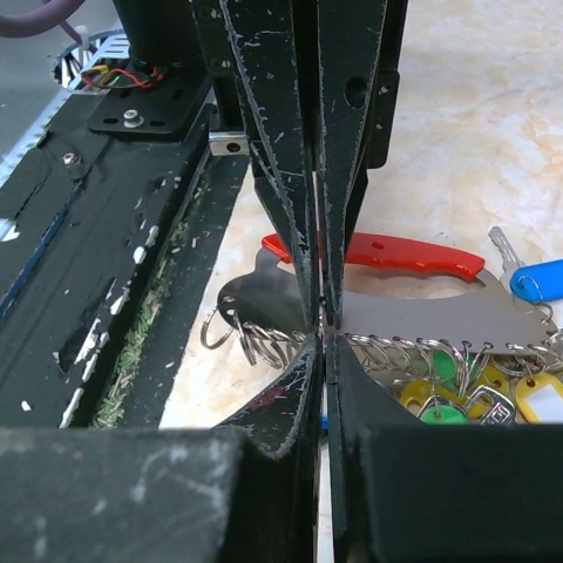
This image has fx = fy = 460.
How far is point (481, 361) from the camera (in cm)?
18.7
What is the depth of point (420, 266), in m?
0.242
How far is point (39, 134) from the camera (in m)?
0.325
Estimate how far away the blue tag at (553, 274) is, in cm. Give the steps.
Physical span ≈ 2.0 cm
Edge pixels: (551, 262), (558, 298)
Span in pixels = √((558 − 551)² + (298 − 262)²) = 37 px
Depth = focal length × physical span / span in pixels = 460 × 2.0 / 37 = 24.9 cm
